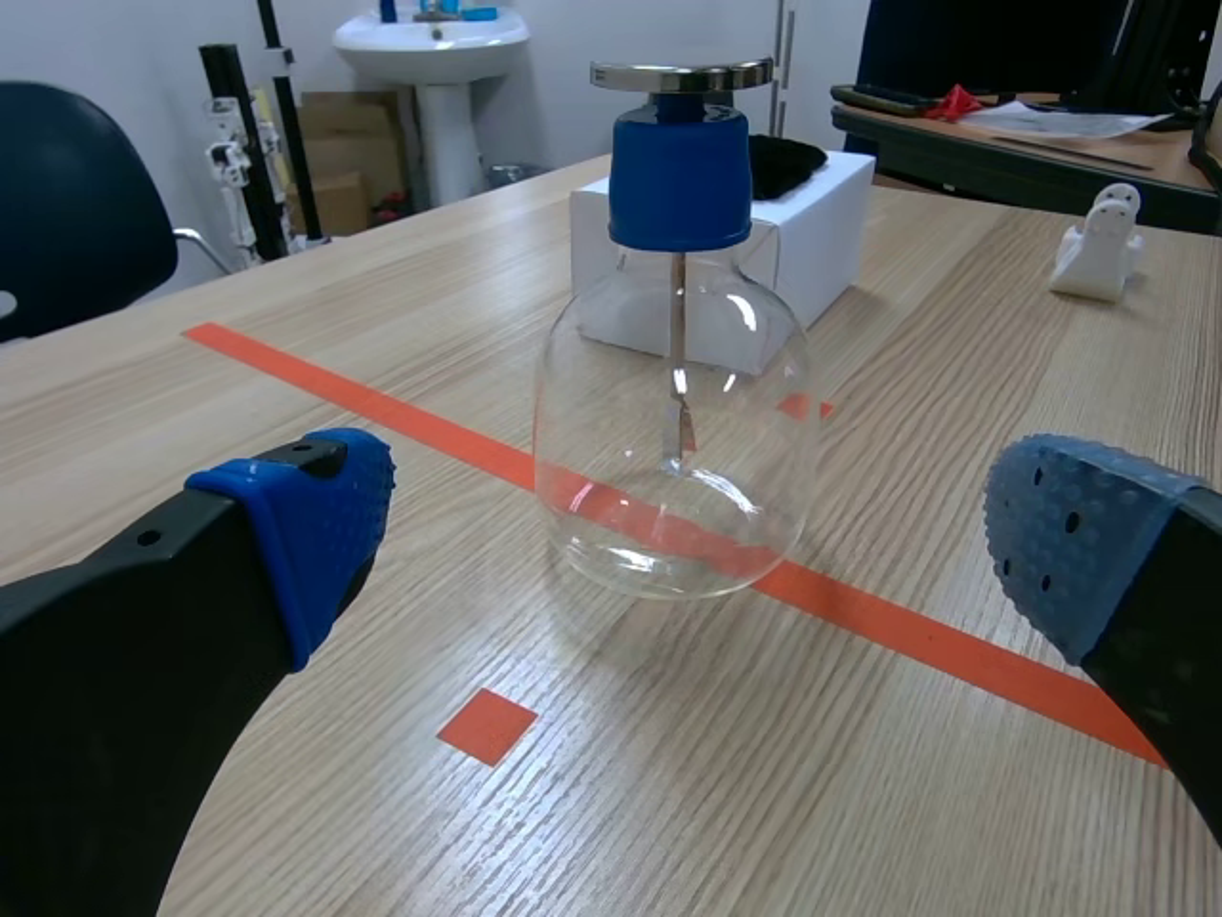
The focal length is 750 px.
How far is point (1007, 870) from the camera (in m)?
0.17
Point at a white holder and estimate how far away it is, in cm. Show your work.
Position in the image: (1100, 253)
Edges: (1088, 297), (1116, 184)
Span in pixels = sqrt((1116 - 1088)^2 + (297 - 184)^2) = 116 px
Physical span ≈ 7.0 cm
Depth = focal length * physical span / span in pixels = 750 * 7.0 / 116 = 45.3 cm
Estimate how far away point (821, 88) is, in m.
2.29
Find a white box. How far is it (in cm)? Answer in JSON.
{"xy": [804, 247], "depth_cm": 36.8}
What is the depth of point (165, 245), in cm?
84.8
